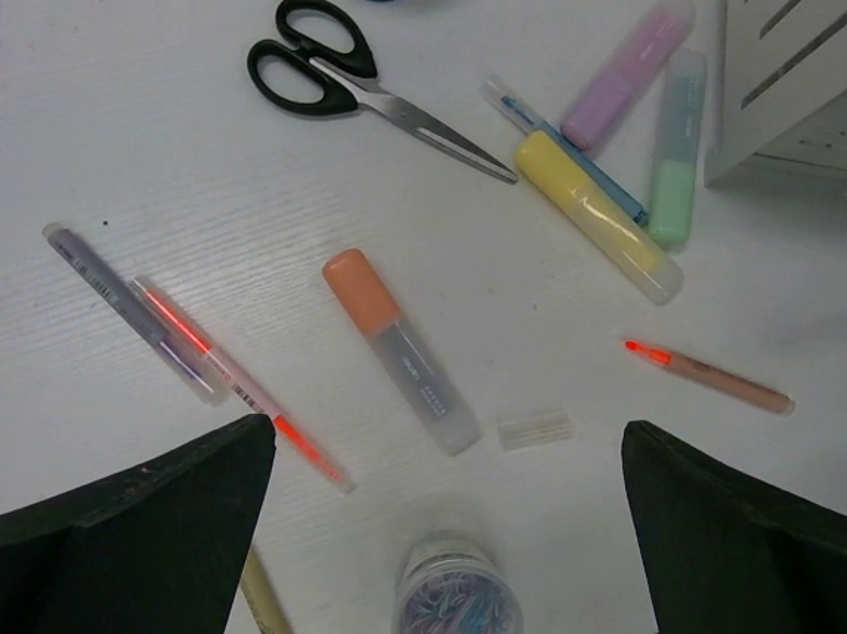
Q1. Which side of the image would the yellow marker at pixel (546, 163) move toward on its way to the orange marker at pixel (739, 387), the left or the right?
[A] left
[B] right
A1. B

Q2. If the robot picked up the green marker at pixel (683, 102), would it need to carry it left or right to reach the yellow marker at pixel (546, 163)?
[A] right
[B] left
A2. B

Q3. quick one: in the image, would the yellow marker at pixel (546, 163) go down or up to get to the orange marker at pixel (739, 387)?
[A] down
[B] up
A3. A

